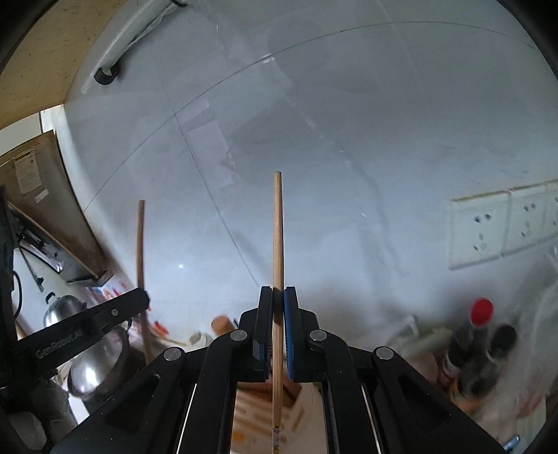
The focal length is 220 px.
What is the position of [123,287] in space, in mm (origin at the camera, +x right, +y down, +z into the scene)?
(-475, 149, 520)

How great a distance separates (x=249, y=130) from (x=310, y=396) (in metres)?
0.299

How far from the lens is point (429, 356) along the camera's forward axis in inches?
9.56

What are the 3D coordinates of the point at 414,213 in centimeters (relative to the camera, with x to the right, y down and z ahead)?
(14.1, -2.6, 19.1)

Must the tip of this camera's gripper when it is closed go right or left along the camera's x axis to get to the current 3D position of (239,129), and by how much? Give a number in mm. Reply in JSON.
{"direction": "left", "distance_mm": 41}

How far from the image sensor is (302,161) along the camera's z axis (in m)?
0.200

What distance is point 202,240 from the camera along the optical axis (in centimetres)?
29.6

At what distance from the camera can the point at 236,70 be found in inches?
6.46

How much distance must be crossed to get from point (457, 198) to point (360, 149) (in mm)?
119

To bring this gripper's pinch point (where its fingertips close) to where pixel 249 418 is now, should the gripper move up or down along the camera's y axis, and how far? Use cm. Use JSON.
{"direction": "down", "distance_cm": 17.9}

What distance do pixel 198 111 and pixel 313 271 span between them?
0.236 meters

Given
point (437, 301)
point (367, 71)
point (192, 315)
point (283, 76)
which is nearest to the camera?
point (367, 71)

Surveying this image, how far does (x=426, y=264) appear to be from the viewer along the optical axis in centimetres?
21.4

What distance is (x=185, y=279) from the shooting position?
0.363 metres

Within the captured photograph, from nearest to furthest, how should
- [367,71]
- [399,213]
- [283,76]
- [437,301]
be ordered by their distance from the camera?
[367,71]
[283,76]
[399,213]
[437,301]

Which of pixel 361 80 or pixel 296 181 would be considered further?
pixel 296 181

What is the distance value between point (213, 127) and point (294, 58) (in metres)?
0.113

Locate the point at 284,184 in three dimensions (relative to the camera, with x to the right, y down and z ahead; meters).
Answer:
(0.005, -0.056, 0.218)

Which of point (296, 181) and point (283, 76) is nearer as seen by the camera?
point (283, 76)

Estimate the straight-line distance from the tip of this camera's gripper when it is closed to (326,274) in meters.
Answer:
0.146

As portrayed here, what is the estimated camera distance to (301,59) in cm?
14.6

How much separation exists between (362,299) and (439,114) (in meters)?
0.242

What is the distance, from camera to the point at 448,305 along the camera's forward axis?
0.755 feet

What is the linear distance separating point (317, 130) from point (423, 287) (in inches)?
9.04

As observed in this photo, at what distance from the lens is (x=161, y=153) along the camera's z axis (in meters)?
0.238

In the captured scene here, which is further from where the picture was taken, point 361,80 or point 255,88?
point 255,88

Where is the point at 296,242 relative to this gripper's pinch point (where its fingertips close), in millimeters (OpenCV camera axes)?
(20, -32, 123)
